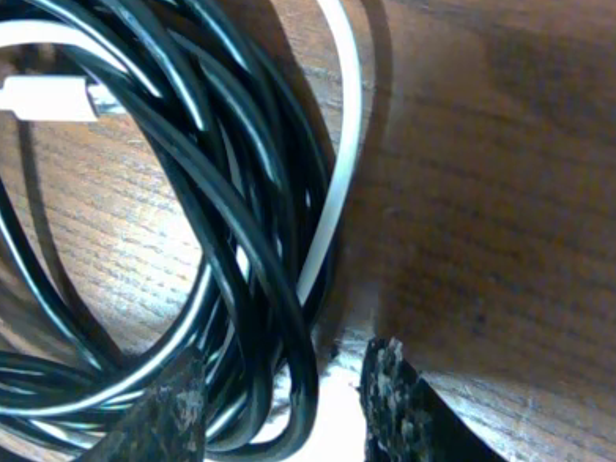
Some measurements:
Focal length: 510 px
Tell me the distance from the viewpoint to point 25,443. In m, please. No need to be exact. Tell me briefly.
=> In camera coordinates, point 25,443 has a depth of 0.13 m.
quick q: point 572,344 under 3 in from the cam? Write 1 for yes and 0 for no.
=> 0
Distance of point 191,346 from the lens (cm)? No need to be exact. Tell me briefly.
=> Seen from the camera, point 191,346 lies at a depth of 9 cm.
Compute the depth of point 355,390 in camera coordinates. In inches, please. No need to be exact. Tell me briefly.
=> Point 355,390 sits 4 in from the camera.
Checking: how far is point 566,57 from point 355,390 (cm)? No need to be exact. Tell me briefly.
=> Straight-line distance, point 566,57 to point 355,390: 7 cm.
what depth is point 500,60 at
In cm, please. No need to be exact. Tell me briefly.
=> Point 500,60 lies at roughly 8 cm from the camera.
